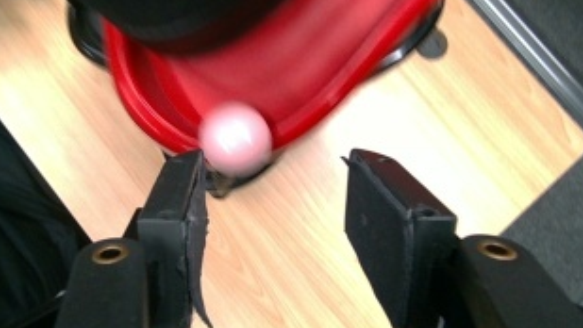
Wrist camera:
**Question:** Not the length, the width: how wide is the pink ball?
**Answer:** 31 mm

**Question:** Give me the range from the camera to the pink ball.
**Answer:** 172 mm

